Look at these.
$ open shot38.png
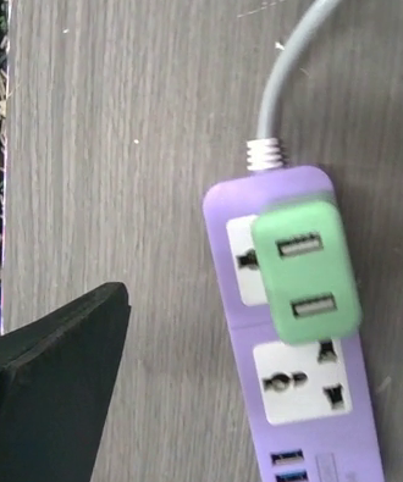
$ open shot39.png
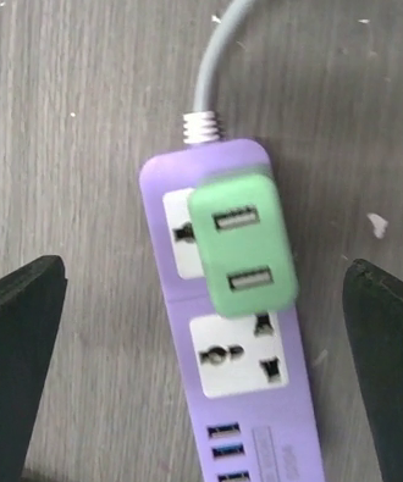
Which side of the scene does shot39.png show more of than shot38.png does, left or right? Right
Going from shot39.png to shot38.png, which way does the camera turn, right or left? Left
